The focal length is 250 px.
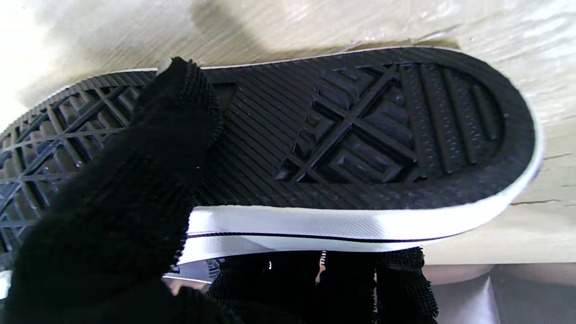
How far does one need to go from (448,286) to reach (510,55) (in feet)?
1.274

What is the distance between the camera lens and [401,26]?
0.076m

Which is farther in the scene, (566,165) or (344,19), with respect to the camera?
(566,165)

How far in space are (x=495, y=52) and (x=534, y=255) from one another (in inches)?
12.91

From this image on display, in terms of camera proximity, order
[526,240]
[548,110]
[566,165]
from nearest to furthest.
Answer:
1. [548,110]
2. [566,165]
3. [526,240]

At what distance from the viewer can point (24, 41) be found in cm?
9.9

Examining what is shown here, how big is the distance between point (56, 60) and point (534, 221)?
1.063 ft

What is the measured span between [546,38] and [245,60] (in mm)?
96

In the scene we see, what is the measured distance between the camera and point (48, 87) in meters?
0.122

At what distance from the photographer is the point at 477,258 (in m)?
0.318

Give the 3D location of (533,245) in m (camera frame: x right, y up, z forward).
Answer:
(0.257, -0.075, 0.246)

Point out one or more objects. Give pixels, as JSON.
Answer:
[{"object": "shoe sole", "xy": [359, 131]}]

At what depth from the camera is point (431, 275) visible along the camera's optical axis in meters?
0.370

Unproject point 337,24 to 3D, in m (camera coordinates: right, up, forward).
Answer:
(0.018, 0.047, 0.078)

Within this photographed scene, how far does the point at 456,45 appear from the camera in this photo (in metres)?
0.078

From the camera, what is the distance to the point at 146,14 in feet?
0.272

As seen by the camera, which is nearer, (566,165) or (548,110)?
(548,110)

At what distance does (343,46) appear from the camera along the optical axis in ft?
0.276
